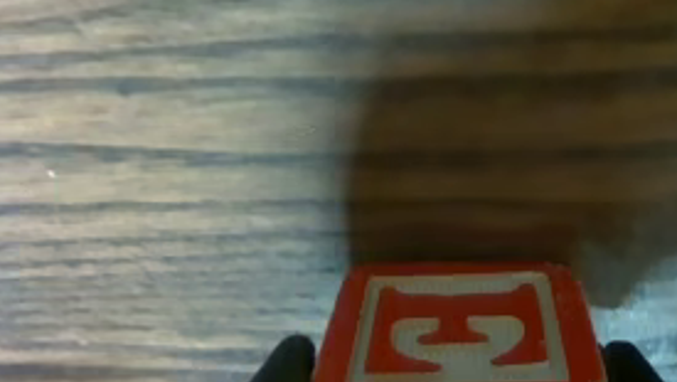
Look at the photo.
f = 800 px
Question: how far away is the spot at pixel column 8, row 156 from the camera in this shot
(A) 32.9in (B) 17.2in (C) 4.7in (D) 9.0in
Answer: (C)

Question: Could you estimate how far the spot at pixel column 225, row 62 is from the camera?
(A) 37.8in (B) 17.9in (C) 8.5in (D) 4.0in
Answer: (D)

Question: What's nearer the camera in this picture, the spot at pixel column 289, row 368 or the spot at pixel column 92, row 92?
(A) the spot at pixel column 92, row 92 (B) the spot at pixel column 289, row 368
Answer: (B)

